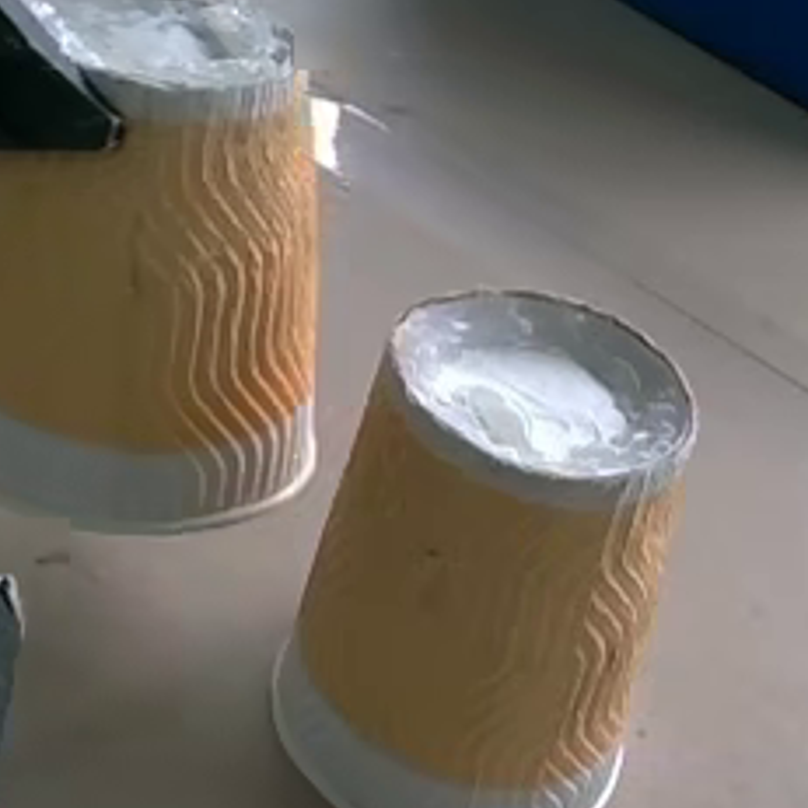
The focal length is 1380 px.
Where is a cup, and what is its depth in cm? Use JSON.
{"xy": [463, 652], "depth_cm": 23.3}
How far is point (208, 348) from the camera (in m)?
0.25
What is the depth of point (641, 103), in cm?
52.4
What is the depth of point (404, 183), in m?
0.44
